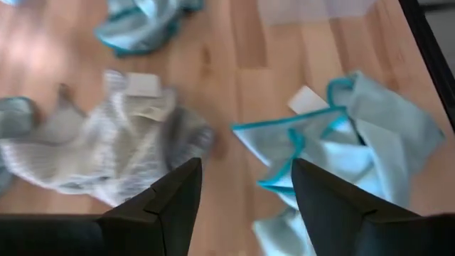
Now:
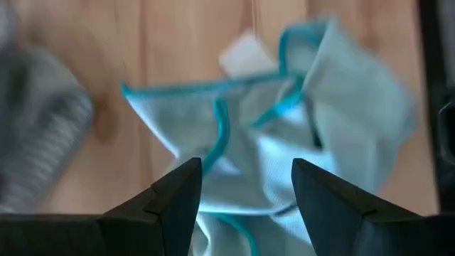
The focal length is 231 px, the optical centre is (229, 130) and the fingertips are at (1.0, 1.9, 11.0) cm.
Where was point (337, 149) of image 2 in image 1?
[375, 144]
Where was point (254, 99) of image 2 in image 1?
[315, 127]
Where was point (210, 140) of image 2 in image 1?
[287, 153]
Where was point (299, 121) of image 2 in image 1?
[348, 131]
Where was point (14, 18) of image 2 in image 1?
[176, 91]
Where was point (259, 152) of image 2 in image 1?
[324, 151]
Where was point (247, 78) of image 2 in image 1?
[308, 112]
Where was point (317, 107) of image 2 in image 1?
[358, 122]
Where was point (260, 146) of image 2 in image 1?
[324, 148]
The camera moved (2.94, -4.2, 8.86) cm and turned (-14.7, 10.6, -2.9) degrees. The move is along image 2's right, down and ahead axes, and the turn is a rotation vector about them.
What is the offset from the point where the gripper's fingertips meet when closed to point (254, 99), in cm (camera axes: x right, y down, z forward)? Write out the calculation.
Match in image 1: (315, 127)
Lens distortion: small
Without the rotation = (315, 127) rotated by (14.7, -10.6, 2.9) degrees = (272, 71)
Shift in y = 71 − 99 = -28 px
Pixels from centre = 71 − 130 = -59 px
Depth = (focal length × move down − pixels from centre × move ahead) ÷ shift = (231 × (-4.2) − (-59) × 8.86) ÷ (-28) = (-970.2 − (-522.74)) ÷ (-28) = -447.46 ÷ (-28) = 16.0 cm
Right of the camera = (x − centre x) × depth ÷ focal length = (254 − 229) × 16.0 ÷ 231 = 1.7 cm
Down from the camera = (y − centre y) × depth ÷ focal length = (99 − 130) × 16.0 ÷ 231 = -2.1 cm
From the fingertips = (right, down, depth) − fingertips = (1.7, -2.1, 16.0) − (1.0, 1.9, 11.0) = (0.7, -4.0, 5.0) cm
Between the fingers? no
